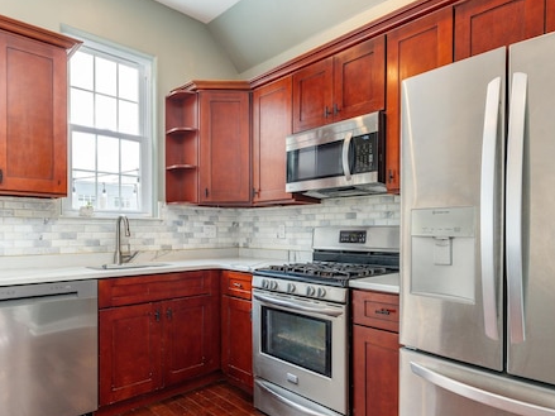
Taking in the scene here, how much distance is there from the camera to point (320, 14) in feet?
10.5

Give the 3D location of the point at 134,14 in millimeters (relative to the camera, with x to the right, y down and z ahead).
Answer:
(-1194, -1621, 3491)

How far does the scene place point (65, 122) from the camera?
270 cm

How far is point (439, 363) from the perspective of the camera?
4.64 ft

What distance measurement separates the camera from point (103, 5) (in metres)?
3.32

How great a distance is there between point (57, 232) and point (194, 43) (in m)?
2.11

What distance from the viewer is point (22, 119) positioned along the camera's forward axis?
8.31 ft

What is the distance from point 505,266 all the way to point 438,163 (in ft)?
1.47

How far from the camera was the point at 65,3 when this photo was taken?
313 cm

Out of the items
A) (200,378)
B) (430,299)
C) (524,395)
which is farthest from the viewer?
(200,378)

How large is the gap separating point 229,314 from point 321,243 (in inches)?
35.3

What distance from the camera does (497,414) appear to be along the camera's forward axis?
3.98ft

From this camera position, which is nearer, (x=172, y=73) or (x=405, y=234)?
(x=405, y=234)

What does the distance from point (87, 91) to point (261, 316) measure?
91.3 inches

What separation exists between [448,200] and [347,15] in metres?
2.23

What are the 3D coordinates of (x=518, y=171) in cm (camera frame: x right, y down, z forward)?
(76, -11, 120)

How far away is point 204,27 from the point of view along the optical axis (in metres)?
3.94

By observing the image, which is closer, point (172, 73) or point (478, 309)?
point (478, 309)

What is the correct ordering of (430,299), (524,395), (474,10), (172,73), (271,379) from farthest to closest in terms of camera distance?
(172,73), (271,379), (474,10), (430,299), (524,395)

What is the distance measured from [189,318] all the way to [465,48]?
8.08 feet

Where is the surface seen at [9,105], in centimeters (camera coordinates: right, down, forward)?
(-159, -60, 248)

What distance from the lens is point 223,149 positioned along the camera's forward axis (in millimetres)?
3382
